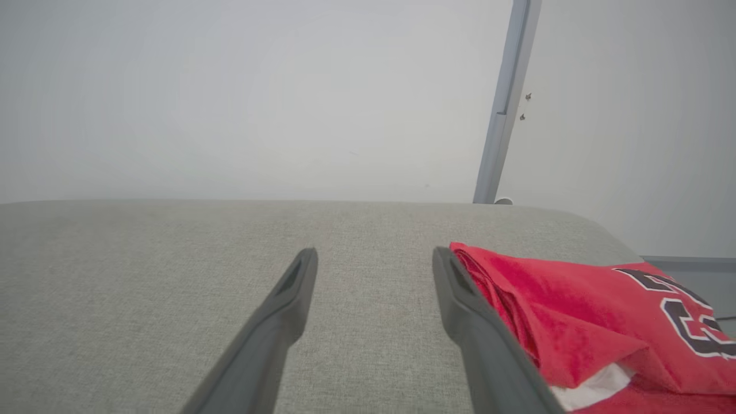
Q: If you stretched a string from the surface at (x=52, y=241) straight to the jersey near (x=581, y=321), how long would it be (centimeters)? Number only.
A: 56.7
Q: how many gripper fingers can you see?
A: two
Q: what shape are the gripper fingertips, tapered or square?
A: tapered
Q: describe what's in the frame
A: Two dark gripper fingers reach over a grey fabric-like surface, with a crumpled red garment with black and white markings at the right and pale walls behind.
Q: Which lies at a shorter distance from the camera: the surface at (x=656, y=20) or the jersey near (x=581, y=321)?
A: jersey near (x=581, y=321)
